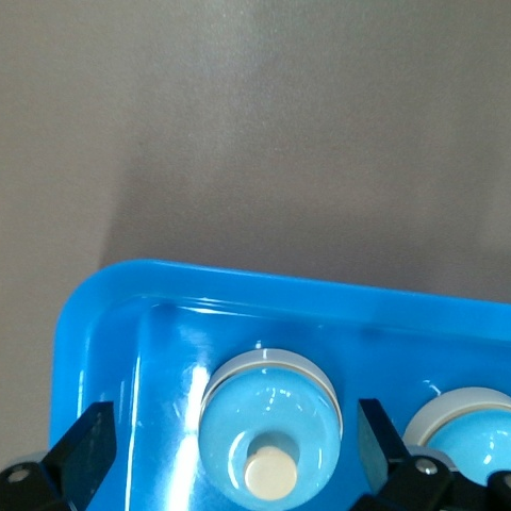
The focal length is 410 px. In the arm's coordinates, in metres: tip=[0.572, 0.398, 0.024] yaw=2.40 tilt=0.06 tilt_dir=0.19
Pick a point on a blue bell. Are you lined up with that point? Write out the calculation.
Blue bell: pixel (270, 437)
Spot straight below the gripper: (236, 407)
Gap right in the image ≈ 0.014 m
Gap up in the image ≈ -0.003 m
Image right, in the arm's axes = (cos(yaw), sin(yaw)) = (cos(2.40), sin(2.40)) = (-0.737, 0.675)
Image up, in the arm's axes = (-sin(yaw), cos(yaw)) = (-0.675, -0.737)
Move = gap right * image right + gap up * image up = 0.014 * (-0.737, 0.675) + (-0.003) * (-0.675, -0.737) = (-0.008, 0.012) m
New position = tip + move = (0.572, 0.398) + (-0.008, 0.012) = (0.564, 0.410) m
Length of the move = sqrt((-0.008)^2 + 0.012^2) = 0.014 m
Lined up (within 0.02 m)? 0.014 < 0.02, so yes
